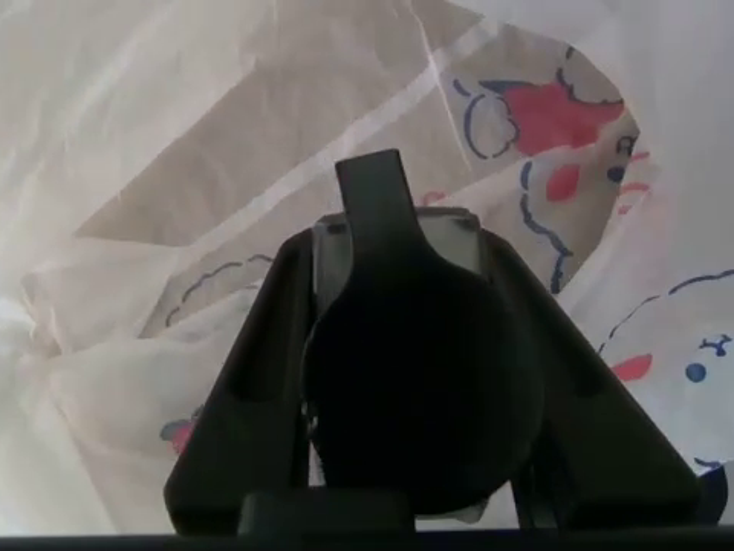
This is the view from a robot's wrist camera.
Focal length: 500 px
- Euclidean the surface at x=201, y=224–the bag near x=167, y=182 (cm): 2.1
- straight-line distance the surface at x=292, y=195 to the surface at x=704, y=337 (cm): 15.0
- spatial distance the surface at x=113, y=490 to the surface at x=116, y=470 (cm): 0.7
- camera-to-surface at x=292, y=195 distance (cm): 20.9
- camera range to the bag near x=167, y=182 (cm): 20.2
